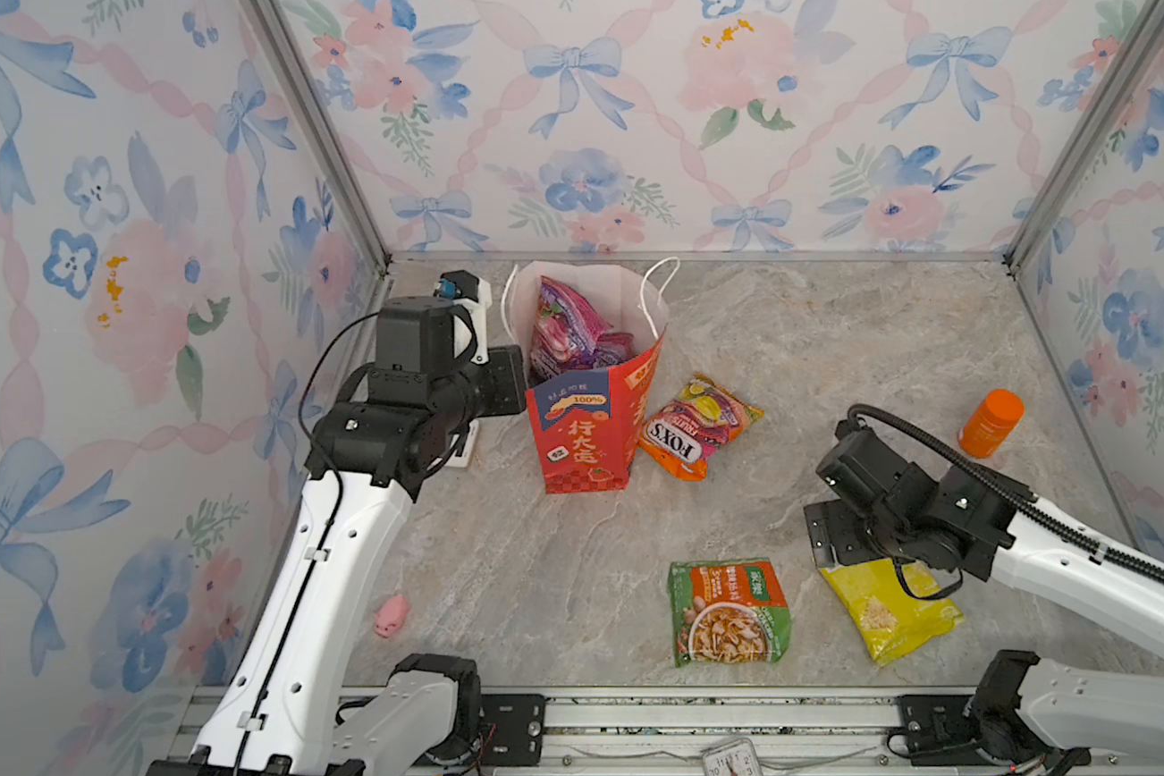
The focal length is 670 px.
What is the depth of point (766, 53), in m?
0.971
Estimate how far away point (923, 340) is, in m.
1.117
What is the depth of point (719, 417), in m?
0.970
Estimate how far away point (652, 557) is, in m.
0.885
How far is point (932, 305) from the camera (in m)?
1.166
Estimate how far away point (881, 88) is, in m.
1.019
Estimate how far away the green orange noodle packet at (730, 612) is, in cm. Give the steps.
Actual size ~ 14.5 cm
Edge pixels: (672, 614), (787, 610)
Apparent size = sqrt((787 - 672)**2 + (614 - 610)**2) = 115 px
Distance from the camera = focal length * actual size / apparent size = 670 * 14.5 / 115 = 84.5 cm
